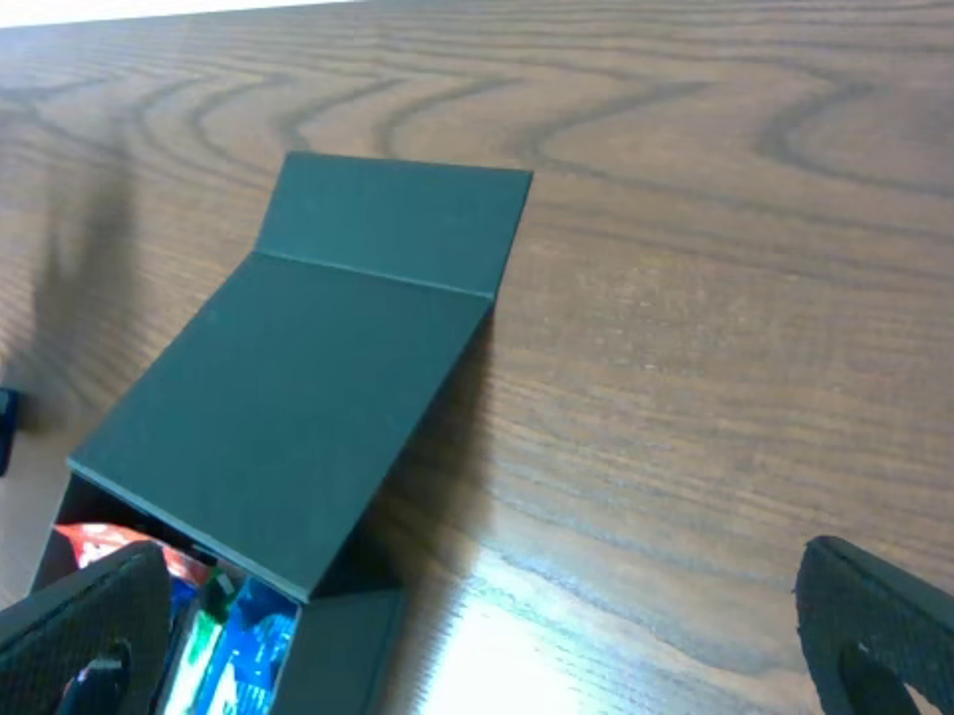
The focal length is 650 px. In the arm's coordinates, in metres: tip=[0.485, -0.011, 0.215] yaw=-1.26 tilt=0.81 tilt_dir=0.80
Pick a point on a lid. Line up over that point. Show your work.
Lid: pixel (249, 443)
Where the gripper would land: (698, 551)
Offset right in the picture ≈ -0.219 m
Offset up in the picture ≈ 0.053 m
Picture right, in the arm's axes = (cos(yaw), sin(yaw)) = (cos(-1.26), sin(-1.26)) = (0.306, -0.952)
Picture up, in the arm's axes = (-sin(yaw), cos(yaw)) = (0.952, 0.306)
Move = offset right × picture right + offset up × picture up = -0.219 × (0.306, -0.952) + 0.053 × (0.952, 0.306) = (-0.017, 0.225) m
Goal = tip + move = (0.485, -0.011) + (-0.017, 0.225) = (0.468, 0.214) m
Length of the move = √((-0.017)² + 0.225²) = 0.226 m
Lined up to begin with (within 0.02 m)? 0.226 ≥ 0.02, so no
